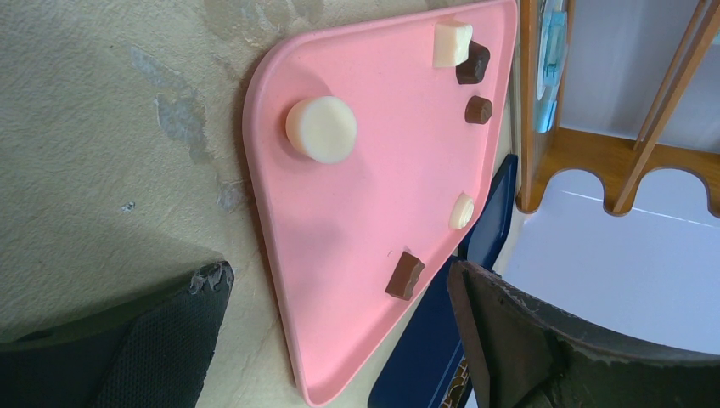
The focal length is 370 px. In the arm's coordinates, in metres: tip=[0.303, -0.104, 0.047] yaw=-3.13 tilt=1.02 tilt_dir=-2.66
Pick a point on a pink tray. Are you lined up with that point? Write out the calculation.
Pink tray: pixel (373, 195)
Where the gripper would land if lowered vertically: (277, 241)
Offset right in the image ≈ 0.079 m
Offset up in the image ≈ -0.005 m (measured parallel to the ground, though from here the point appears above the landing spot)
Image right, in the arm's axes = (cos(yaw), sin(yaw)) = (cos(-3.13), sin(-3.13)) = (-1.000, -0.012)
Image up, in the arm's axes = (-sin(yaw), cos(yaw)) = (0.012, -1.000)
Move = offset right * image right + offset up * image up = 0.079 * (-1.000, -0.012) + (-0.005) * (0.012, -1.000) = (-0.079, 0.004) m
Target = tip + move = (0.303, -0.104) + (-0.079, 0.004) = (0.224, -0.100) m
Distance to move = sqrt((-0.079)^2 + 0.004^2) = 0.079 m
Lined up (within 0.02 m)? 0.079 >= 0.02, so no
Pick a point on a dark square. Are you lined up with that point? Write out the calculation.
Dark square: pixel (405, 275)
Where the gripper would land if lowered vertically: (277, 241)
Offset right in the image ≈ 0.116 m
Offset up in the image ≈ -0.084 m
Image right, in the arm's axes = (cos(yaw), sin(yaw)) = (cos(-3.13), sin(-3.13)) = (-1.000, -0.012)
Image up, in the arm's axes = (-sin(yaw), cos(yaw)) = (0.012, -1.000)
Move = offset right * image right + offset up * image up = 0.116 * (-1.000, -0.012) + (-0.084) * (0.012, -1.000) = (-0.117, 0.083) m
Target = tip + move = (0.303, -0.104) + (-0.117, 0.083) = (0.186, -0.021) m
Distance to move = sqrt((-0.117)^2 + 0.083^2) = 0.143 m
Lined up (within 0.02 m)? 0.143 >= 0.02, so no
